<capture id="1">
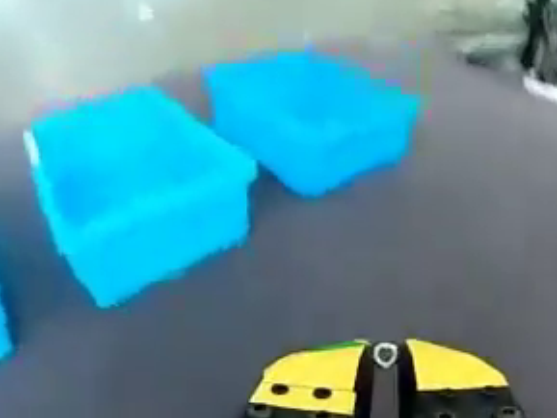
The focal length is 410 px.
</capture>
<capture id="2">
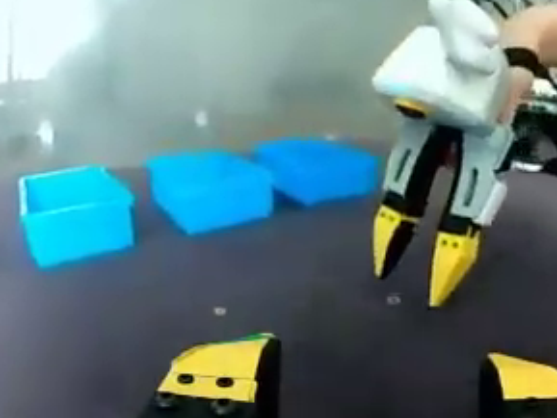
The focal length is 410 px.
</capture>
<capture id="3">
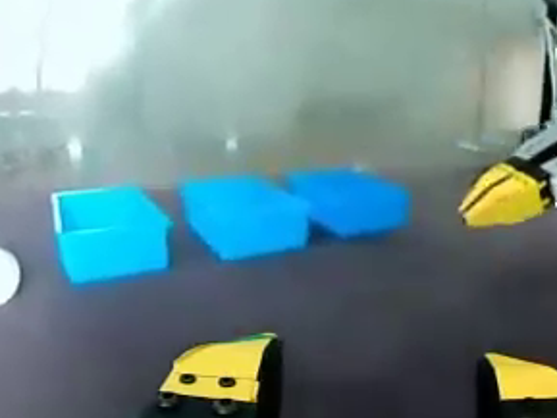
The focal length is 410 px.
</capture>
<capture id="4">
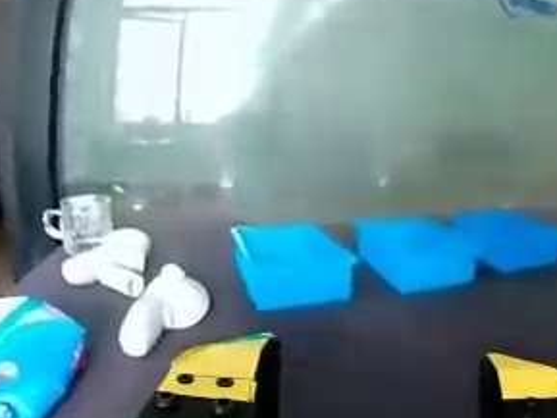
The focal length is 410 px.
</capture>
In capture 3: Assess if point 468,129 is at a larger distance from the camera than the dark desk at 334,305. yes
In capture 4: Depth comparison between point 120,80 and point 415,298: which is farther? point 120,80
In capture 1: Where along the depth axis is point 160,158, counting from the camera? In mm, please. 328
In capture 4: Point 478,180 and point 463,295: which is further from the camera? point 478,180
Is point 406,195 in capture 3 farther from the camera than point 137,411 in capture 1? yes
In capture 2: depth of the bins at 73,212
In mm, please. 351
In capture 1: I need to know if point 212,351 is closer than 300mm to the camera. yes
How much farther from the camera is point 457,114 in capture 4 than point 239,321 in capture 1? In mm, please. 598
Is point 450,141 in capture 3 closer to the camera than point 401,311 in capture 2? no
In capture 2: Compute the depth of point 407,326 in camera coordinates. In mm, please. 265
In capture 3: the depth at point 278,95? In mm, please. 812
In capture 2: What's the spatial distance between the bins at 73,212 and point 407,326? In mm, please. 302
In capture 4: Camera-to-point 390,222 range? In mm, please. 599
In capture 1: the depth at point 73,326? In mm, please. 200
